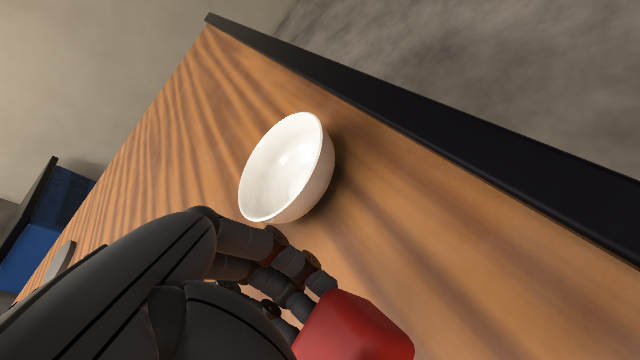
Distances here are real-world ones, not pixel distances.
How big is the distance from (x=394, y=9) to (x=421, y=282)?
2.04m

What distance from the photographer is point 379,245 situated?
0.29m

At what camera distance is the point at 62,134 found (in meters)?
2.89

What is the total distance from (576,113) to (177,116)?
115.8 centimetres

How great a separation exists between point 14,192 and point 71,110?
2.902ft

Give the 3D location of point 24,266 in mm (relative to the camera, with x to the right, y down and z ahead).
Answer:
(-1933, 566, 2250)

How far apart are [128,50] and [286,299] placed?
3.27 m

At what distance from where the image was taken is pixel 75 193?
267.9cm

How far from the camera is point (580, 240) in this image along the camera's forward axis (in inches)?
7.64

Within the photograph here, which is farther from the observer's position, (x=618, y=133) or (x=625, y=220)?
(x=618, y=133)

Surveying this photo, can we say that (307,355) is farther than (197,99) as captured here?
No

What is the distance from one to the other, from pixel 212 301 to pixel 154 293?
12mm

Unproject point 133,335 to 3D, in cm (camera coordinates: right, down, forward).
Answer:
(-3.4, 2.8, 6.2)

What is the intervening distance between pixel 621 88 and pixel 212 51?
3.851ft

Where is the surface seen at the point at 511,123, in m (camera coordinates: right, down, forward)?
(0.638, -0.188, 1.146)

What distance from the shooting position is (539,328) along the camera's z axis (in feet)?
0.62

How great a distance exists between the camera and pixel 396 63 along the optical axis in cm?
172.2

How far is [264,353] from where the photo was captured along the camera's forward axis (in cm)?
7.7

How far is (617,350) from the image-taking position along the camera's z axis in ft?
0.54

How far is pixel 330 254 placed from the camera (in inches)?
12.67

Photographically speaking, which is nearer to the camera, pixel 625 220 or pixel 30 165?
pixel 625 220

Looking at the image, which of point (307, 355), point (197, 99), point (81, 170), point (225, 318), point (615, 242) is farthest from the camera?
point (81, 170)

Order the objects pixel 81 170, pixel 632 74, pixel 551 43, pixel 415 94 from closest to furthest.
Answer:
pixel 415 94
pixel 632 74
pixel 551 43
pixel 81 170
